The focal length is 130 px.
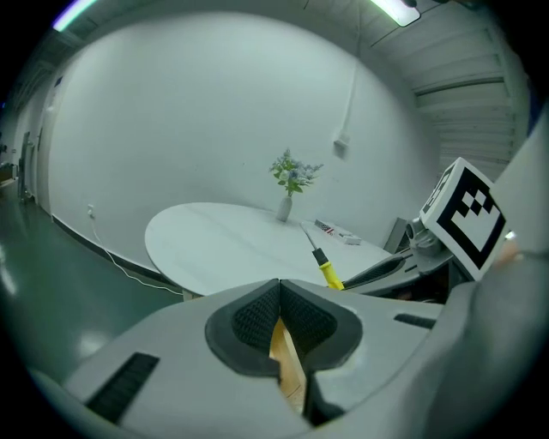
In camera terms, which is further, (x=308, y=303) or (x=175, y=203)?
(x=175, y=203)

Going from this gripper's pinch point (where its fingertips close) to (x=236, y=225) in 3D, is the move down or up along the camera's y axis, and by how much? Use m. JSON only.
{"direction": "up", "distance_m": 0.030}

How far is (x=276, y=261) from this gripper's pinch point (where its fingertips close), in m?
0.189

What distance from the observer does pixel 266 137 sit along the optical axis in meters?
0.647

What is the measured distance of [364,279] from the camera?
142 mm

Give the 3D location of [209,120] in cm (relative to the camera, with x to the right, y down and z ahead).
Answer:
(-36.2, -53.0, 55.6)

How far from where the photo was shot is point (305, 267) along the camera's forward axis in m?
0.299

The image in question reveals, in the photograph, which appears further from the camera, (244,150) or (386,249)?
(386,249)

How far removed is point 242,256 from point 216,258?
0.181ft

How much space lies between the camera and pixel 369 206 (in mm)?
930

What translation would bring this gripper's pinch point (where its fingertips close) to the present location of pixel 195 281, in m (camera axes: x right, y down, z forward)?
(-0.129, 0.041, 0.053)

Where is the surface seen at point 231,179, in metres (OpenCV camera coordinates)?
(-0.250, -0.212, 0.674)

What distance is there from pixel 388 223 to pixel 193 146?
168.7 centimetres

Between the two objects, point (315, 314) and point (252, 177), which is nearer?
point (315, 314)

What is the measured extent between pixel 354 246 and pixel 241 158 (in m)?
0.760

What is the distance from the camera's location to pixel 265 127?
629 millimetres

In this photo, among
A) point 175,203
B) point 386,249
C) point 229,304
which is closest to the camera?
point 229,304

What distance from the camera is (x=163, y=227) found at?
9.89 inches

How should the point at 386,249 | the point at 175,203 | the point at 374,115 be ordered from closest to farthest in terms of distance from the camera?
1. the point at 175,203
2. the point at 374,115
3. the point at 386,249

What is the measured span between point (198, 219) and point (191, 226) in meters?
0.064

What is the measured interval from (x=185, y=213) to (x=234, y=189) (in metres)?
0.357

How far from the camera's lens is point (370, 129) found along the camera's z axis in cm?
74.7

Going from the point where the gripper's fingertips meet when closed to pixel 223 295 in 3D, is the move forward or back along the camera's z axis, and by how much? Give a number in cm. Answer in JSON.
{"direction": "back", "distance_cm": 3.3}

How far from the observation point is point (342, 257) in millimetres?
424

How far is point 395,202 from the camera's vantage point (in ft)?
3.314

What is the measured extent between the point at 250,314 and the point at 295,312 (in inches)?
1.40

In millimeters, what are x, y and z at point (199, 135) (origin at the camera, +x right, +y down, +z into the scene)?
(-417, -450, 568)
